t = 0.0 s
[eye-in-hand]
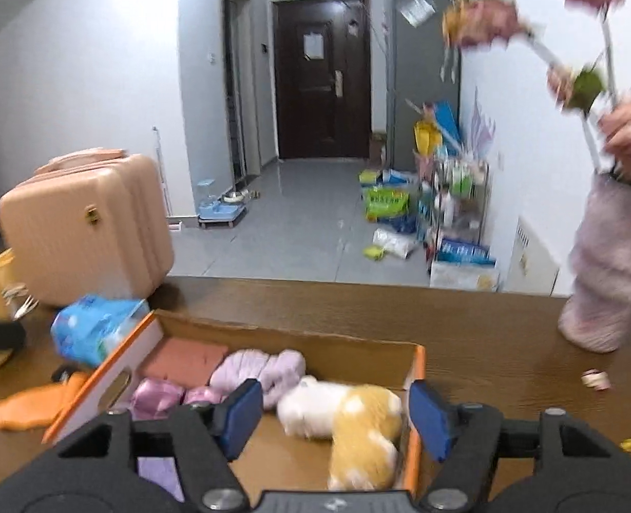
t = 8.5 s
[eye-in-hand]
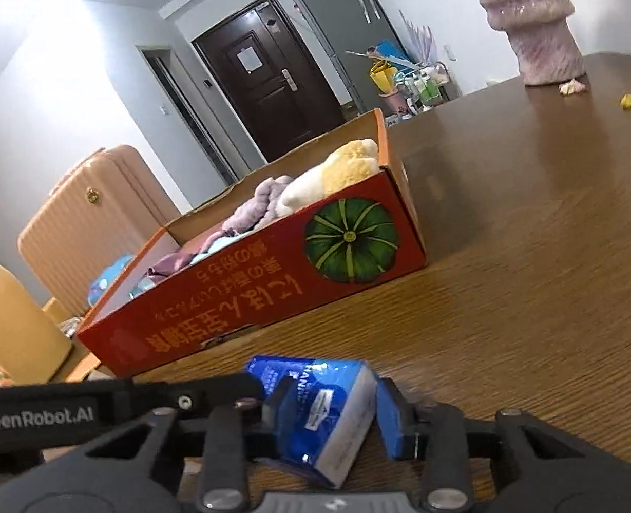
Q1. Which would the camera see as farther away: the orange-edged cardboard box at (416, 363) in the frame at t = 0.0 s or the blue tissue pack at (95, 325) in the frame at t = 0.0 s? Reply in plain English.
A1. Seen from the camera, of the orange-edged cardboard box at (416, 363) in the frame at t = 0.0 s and the blue tissue pack at (95, 325) in the frame at t = 0.0 s the further one is the blue tissue pack.

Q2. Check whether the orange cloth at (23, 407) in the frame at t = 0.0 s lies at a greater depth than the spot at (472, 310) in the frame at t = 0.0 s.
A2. no

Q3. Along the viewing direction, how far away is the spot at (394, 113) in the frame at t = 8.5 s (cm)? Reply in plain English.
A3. Along the camera's viewing axis, the spot at (394, 113) in the frame at t = 8.5 s is 269.2 cm out.

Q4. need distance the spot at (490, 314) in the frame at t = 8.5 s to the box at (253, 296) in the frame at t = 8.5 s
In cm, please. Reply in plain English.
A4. A string stretched from the spot at (490, 314) in the frame at t = 8.5 s to the box at (253, 296) in the frame at t = 8.5 s would measure 15.7 cm.

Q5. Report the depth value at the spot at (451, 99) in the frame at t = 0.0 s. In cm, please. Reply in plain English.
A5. The distance between the lens and the spot at (451, 99) in the frame at t = 0.0 s is 260.2 cm.

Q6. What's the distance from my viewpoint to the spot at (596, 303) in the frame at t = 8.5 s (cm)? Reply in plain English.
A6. The spot at (596, 303) in the frame at t = 8.5 s appears at a camera distance of 14.0 cm.

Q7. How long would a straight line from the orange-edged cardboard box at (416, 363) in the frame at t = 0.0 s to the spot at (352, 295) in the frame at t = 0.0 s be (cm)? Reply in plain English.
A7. A straight line from the orange-edged cardboard box at (416, 363) in the frame at t = 0.0 s to the spot at (352, 295) in the frame at t = 0.0 s would be 24.3 cm long.

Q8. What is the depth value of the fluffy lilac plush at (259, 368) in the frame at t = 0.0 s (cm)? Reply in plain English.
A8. The distance between the lens and the fluffy lilac plush at (259, 368) in the frame at t = 0.0 s is 38.8 cm.

